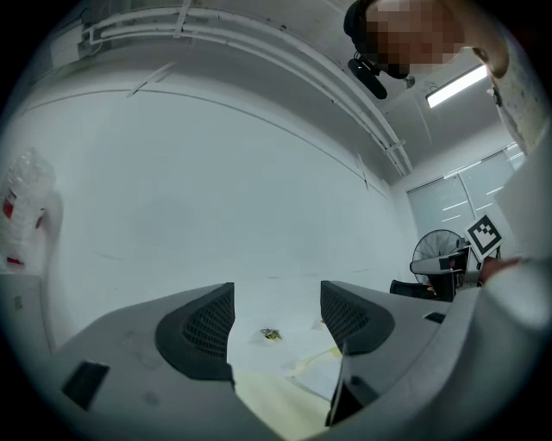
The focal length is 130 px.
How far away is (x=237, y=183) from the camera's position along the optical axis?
630 millimetres

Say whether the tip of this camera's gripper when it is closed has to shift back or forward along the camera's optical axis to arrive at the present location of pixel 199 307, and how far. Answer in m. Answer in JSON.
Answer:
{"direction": "back", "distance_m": 0.060}

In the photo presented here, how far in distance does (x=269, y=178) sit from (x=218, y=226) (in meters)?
0.39

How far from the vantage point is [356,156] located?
1630 millimetres

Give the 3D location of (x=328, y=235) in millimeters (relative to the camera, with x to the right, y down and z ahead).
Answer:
(337, 106, 830)

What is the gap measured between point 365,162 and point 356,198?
1032 millimetres

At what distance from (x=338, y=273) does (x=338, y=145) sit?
1480 millimetres

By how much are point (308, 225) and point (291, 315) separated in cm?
50.8

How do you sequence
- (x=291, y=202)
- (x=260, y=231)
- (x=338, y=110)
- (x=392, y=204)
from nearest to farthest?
(x=260, y=231), (x=291, y=202), (x=338, y=110), (x=392, y=204)

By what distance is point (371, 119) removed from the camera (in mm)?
1156

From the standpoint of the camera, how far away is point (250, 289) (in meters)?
0.52

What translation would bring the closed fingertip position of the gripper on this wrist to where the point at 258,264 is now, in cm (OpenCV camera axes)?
(-9.5, 15.1, 45.6)

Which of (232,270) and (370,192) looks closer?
(232,270)

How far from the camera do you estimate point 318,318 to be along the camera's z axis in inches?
24.55

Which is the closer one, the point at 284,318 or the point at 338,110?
the point at 284,318

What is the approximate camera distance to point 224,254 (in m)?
0.51

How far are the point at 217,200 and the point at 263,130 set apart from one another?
0.64 metres

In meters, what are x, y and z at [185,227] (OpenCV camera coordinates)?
(-0.372, 0.033, 0.465)

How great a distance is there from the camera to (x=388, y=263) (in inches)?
48.22

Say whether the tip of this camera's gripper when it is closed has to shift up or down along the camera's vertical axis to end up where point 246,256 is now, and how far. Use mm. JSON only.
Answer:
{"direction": "down", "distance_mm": 108}

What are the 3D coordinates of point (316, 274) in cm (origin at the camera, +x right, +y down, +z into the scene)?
(22.7, 31.7, 70.1)

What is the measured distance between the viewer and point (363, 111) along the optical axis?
1.09 metres

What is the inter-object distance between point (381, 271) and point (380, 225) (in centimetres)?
56.3

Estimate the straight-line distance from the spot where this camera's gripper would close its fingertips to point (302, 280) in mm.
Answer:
613

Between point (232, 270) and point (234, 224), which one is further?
point (234, 224)

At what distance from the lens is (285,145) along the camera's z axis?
2.921 ft

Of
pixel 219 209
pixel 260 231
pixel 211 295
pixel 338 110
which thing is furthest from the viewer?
pixel 338 110
